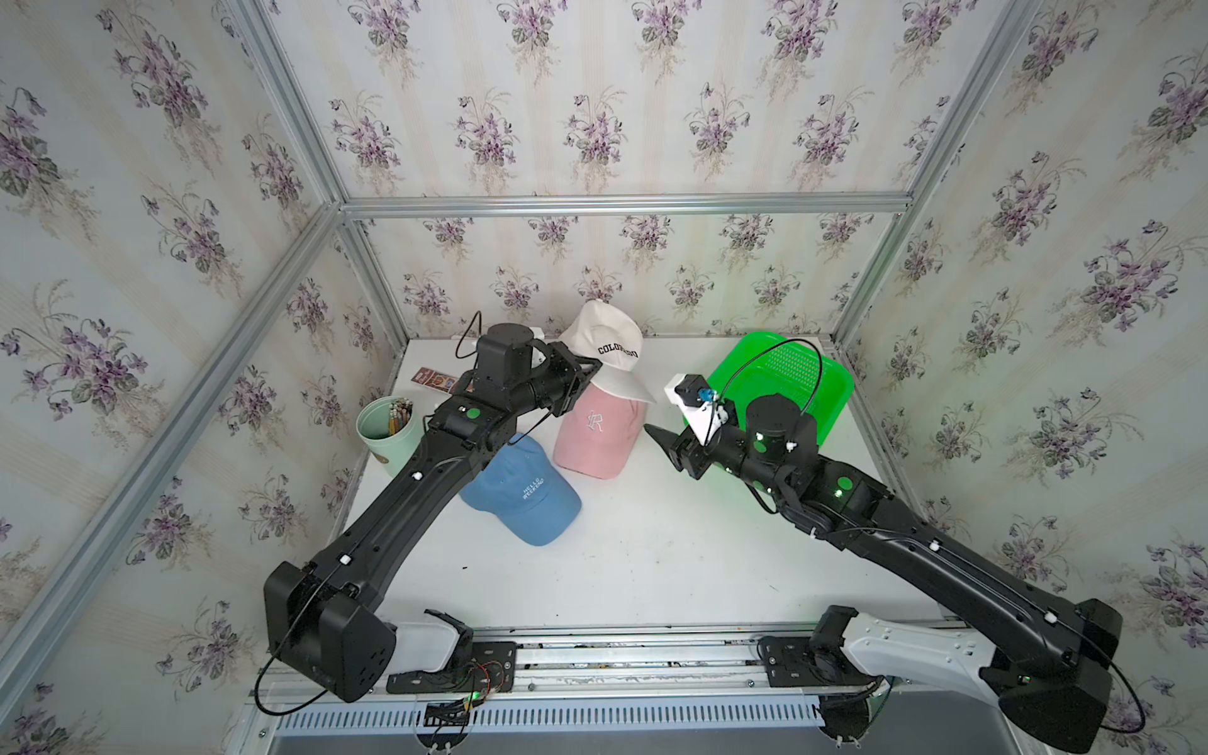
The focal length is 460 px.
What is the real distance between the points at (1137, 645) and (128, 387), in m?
1.327
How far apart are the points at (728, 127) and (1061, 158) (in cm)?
51.5
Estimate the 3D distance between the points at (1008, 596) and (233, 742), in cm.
102.0
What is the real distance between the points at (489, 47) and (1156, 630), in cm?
128.1
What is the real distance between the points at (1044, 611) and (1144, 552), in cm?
37.4
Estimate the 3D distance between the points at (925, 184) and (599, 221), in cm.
66.7
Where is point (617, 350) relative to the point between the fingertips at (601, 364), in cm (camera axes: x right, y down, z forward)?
2.7, -2.5, 4.5
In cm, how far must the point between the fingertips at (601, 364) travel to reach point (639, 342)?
12.4
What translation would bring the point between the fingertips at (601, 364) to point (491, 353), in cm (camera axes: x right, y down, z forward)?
-12.5, -0.6, -19.6
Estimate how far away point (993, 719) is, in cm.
72.0
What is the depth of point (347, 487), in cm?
99.5
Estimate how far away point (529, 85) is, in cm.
82.2
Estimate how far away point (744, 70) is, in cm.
81.2
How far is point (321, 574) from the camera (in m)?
0.405
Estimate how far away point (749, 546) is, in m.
0.873
